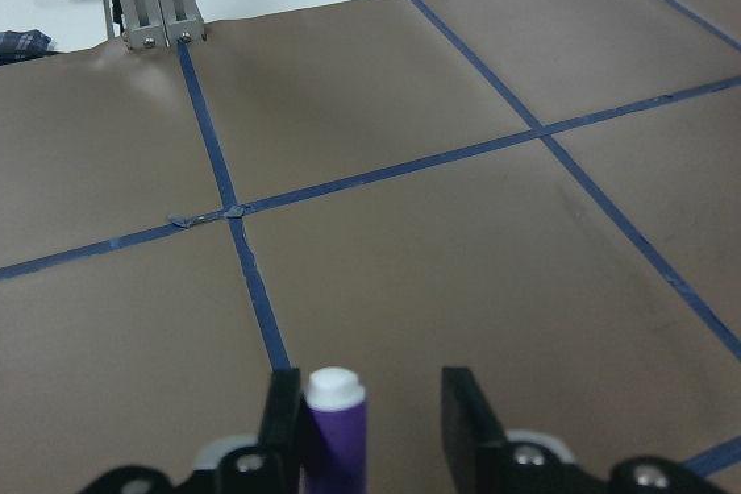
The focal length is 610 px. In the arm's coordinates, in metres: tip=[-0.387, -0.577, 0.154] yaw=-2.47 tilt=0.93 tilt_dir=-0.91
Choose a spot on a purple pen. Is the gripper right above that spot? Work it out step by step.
Purple pen: pixel (334, 430)
Going straight down, the gripper lands at: (370, 403)
Gap right in the picture ≈ -0.010 m
Gap up in the picture ≈ -0.013 m
Picture right, in the arm's axes = (cos(yaw), sin(yaw)) = (cos(-2.47), sin(-2.47)) = (-0.783, -0.622)
Picture up, in the arm's axes = (-sin(yaw), cos(yaw)) = (0.622, -0.783)
Move = gap right × picture right + gap up × picture up = -0.010 × (-0.783, -0.622) + (-0.013) × (0.622, -0.783) = (0.000, 0.016) m
New position = tip + move = (-0.387, -0.577) + (0.000, 0.016) = (-0.387, -0.561) m
Distance to move = √(0.000² + 0.016²) = 0.016 m
Lined up (within 0.02 m)? 0.016 < 0.02, so yes
